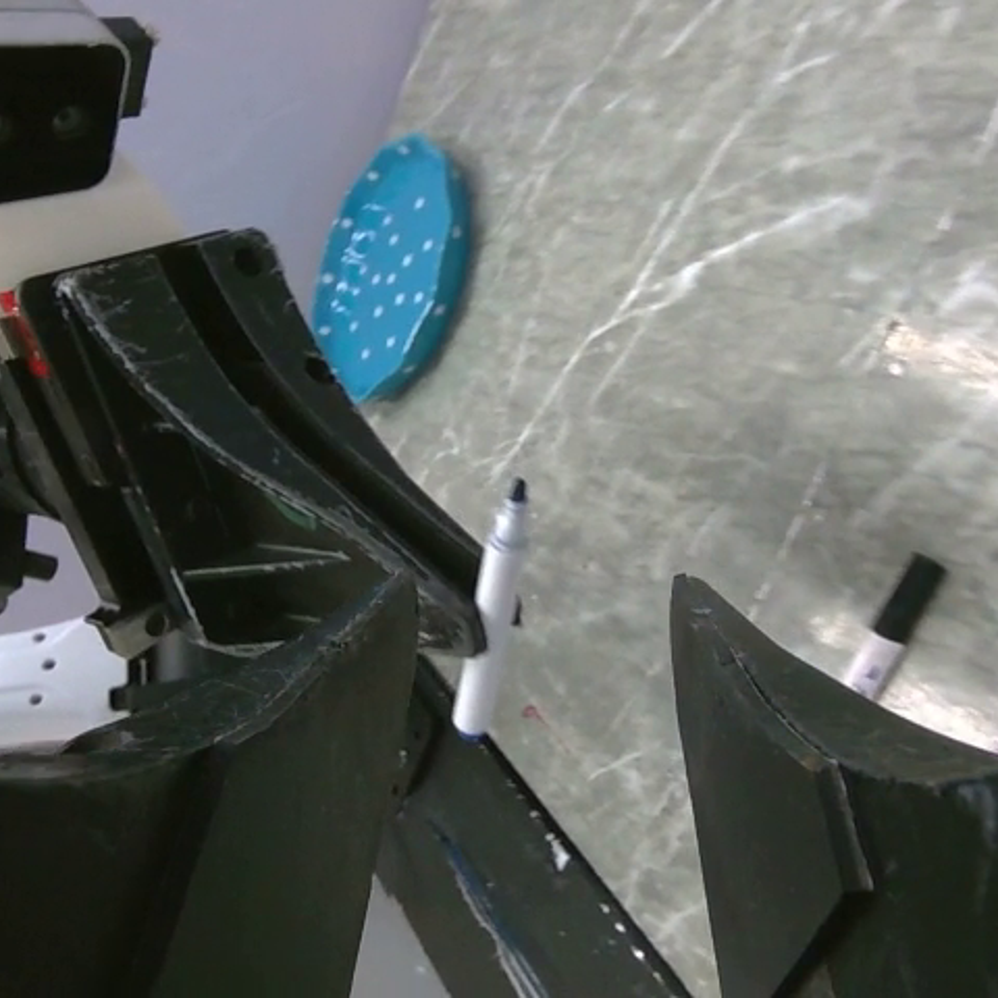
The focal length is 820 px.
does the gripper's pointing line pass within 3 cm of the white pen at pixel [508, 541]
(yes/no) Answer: yes
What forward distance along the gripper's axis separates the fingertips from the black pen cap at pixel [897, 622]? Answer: 6.4 cm
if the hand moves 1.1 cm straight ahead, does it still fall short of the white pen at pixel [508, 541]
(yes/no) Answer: yes
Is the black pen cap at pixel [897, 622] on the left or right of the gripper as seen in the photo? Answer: right
